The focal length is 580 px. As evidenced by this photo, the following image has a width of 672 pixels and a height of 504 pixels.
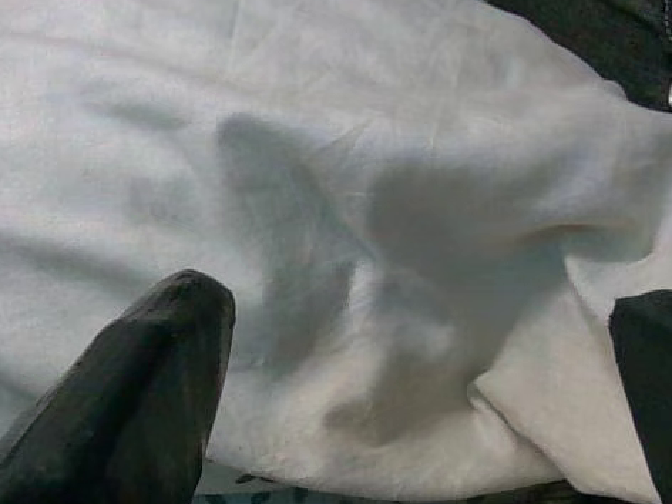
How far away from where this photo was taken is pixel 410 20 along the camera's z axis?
0.671 ft

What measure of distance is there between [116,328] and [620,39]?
261 millimetres

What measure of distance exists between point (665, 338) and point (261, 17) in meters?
0.166

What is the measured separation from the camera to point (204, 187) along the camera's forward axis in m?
0.157

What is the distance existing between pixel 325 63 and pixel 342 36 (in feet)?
0.068

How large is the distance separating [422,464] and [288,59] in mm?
132

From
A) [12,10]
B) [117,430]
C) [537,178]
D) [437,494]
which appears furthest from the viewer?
[12,10]

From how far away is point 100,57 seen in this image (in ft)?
0.602

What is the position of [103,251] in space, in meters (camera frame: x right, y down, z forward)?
(-0.062, 0.000, 0.160)

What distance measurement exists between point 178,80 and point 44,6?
8.3 centimetres

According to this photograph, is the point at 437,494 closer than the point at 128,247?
No

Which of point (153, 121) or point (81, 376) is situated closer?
point (81, 376)

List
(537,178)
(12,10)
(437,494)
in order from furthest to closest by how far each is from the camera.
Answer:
(12,10) > (437,494) > (537,178)

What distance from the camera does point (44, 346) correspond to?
16.3 cm

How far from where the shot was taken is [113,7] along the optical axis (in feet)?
0.681

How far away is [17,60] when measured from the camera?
0.192 metres

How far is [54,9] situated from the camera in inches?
8.41

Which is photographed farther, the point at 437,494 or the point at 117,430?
the point at 437,494

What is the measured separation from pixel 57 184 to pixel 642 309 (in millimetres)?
149

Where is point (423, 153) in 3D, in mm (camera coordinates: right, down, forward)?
(22, -25, 148)

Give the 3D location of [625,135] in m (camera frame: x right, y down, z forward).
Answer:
(0.076, -0.031, 0.149)

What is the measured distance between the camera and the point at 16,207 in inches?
6.54

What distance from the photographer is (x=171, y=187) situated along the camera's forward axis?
0.521 feet
